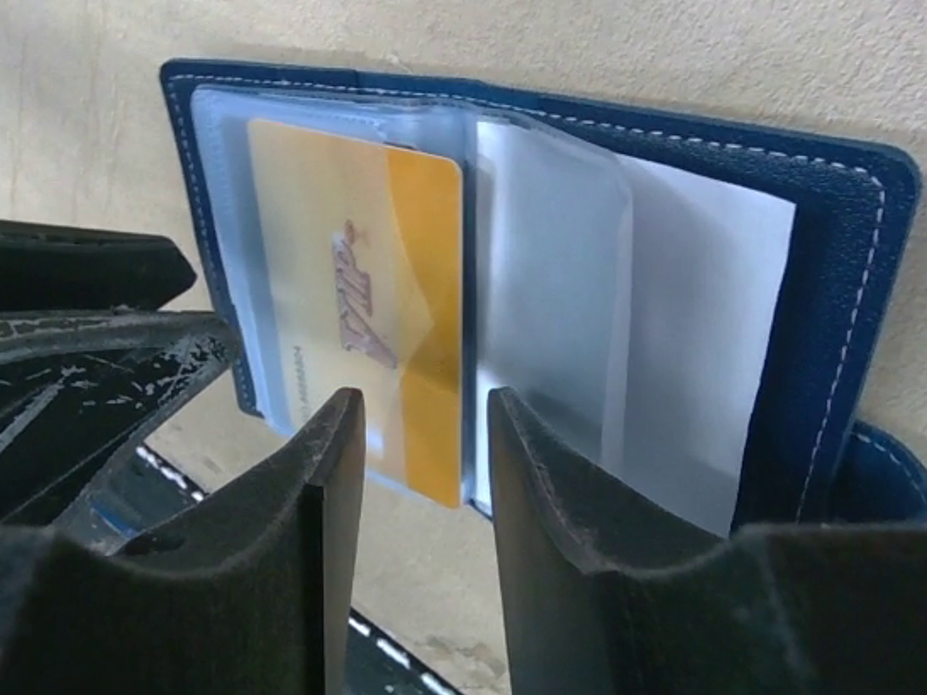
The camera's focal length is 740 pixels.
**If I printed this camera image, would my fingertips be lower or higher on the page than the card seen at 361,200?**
The fingertips are lower in the camera image.

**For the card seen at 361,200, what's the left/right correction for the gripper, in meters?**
0.012 m to the left to line up with the card seen at 361,200.

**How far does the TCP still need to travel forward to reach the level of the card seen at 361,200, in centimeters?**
Approximately 3.0 cm.

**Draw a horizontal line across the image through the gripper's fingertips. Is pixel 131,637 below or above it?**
Pixel 131,637 appears below the gripper's fingertips in the image.

